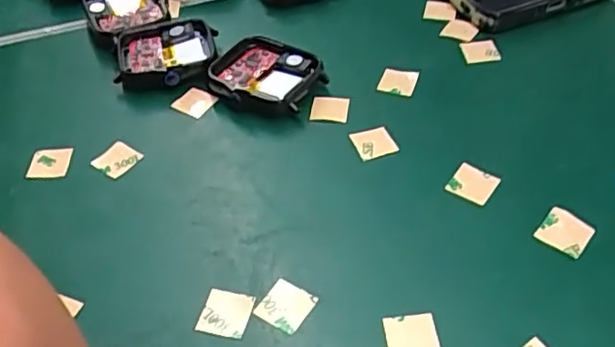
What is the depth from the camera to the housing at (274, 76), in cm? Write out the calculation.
Opposite edges: (228, 49), (328, 83)
Actual span across the line of sight ≈ 4.6 cm
Span in pixels = √((328 - 228)² + (83 - 49)²) = 106 px
Focal length ≈ 610 px
Distance = focal length × actual span / span in pixels = 610 × 4.6 / 106 = 26.5 cm
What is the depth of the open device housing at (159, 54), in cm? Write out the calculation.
Opposite edges: (117, 59), (217, 49)
Actual span across the line of sight ≈ 4.6 cm
Span in pixels = √((217 - 117)² + (59 - 49)²) = 100 px
Distance = focal length × actual span / span in pixels = 610 × 4.6 / 100 = 28.1 cm
